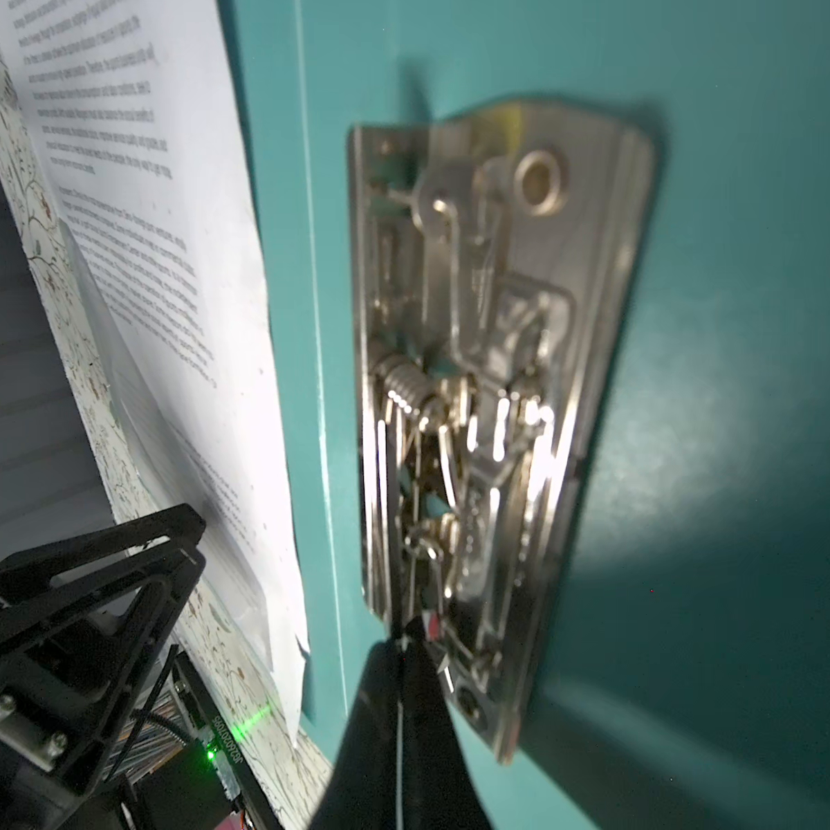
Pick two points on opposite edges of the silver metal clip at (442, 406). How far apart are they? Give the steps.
Actual size ≈ 8.6 cm
Endpoints: (389, 628), (515, 102)
Size in pixels = √((515 - 389)² + (628 - 102)²) = 541 px
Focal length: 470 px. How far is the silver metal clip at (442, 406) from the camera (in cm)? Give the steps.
Distance from the camera = focal length · actual size / size in pixels = 470 · 8.6 / 541 = 7.5 cm
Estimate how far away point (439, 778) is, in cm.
6.1
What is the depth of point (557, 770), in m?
0.081
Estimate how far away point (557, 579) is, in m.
0.067
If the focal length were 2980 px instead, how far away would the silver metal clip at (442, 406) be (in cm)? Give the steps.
Distance from the camera = focal length · actual size / size in pixels = 2980 · 8.6 / 541 = 47.4 cm
